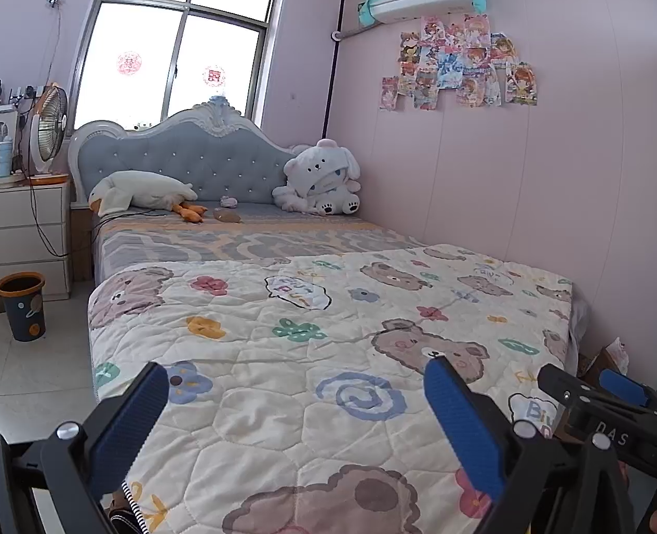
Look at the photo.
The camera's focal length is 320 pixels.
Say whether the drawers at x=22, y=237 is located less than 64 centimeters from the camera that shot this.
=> No.
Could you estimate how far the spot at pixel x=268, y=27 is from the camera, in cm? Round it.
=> Approximately 216 centimeters.
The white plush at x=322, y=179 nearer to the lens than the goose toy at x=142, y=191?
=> No.
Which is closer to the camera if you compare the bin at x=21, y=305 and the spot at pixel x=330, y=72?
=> The bin at x=21, y=305.
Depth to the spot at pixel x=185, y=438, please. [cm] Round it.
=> Approximately 26 centimeters.
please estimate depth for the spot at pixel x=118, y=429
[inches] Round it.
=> Approximately 3 inches.
